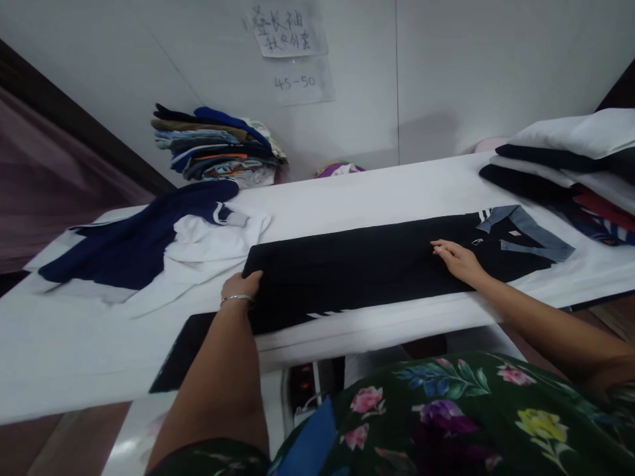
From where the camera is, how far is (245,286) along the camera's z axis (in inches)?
18.86

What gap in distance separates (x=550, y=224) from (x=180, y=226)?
998mm

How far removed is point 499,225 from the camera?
0.445m

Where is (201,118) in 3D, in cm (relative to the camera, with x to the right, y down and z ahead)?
(-52.4, -76.0, 116.1)

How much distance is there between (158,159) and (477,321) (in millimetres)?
1814

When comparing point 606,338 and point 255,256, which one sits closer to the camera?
point 606,338

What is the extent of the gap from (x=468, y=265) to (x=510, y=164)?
1.677 feet

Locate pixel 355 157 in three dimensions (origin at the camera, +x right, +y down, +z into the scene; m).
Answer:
(0.268, -0.726, 1.385)

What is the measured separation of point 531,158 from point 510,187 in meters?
0.125

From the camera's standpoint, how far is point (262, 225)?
710 mm

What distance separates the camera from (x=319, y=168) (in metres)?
1.407

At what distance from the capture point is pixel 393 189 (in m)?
0.726

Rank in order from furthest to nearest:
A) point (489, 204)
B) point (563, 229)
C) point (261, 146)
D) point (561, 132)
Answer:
point (261, 146)
point (489, 204)
point (563, 229)
point (561, 132)

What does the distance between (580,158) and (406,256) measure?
502 mm

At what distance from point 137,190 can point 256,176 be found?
3.652 ft

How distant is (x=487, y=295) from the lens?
0.303 m

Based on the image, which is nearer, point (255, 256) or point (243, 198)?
point (255, 256)

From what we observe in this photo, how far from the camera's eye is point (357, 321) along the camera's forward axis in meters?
0.387

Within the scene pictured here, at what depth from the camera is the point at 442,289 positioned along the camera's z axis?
1.228 feet

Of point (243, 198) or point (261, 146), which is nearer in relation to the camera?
point (243, 198)

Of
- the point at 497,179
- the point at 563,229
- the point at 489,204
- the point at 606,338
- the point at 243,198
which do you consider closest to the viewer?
the point at 606,338

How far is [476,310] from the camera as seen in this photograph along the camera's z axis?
323 mm

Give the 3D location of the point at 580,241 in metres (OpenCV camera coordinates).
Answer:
(0.604, 0.011, 0.337)
